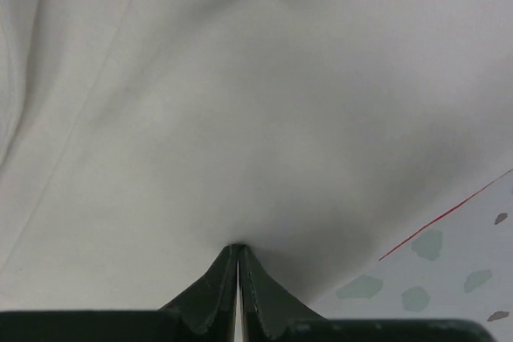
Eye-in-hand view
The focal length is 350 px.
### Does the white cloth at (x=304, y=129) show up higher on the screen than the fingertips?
yes

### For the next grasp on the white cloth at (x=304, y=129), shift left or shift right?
right

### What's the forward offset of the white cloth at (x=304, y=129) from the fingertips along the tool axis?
1.4 cm

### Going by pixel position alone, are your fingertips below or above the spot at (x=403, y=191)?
below

